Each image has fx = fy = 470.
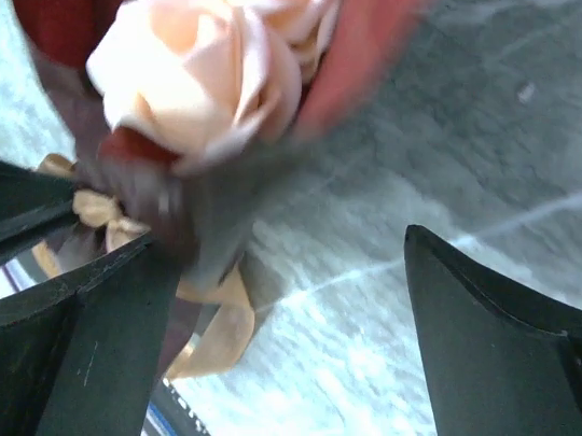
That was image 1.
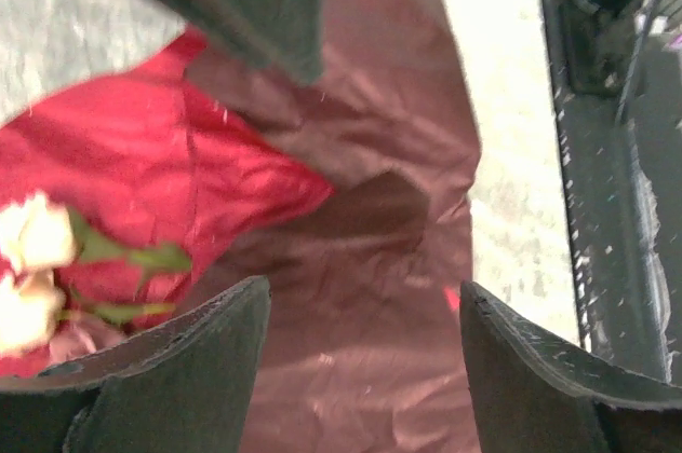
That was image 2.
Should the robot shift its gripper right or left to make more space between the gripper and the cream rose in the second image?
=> right
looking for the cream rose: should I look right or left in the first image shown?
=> left
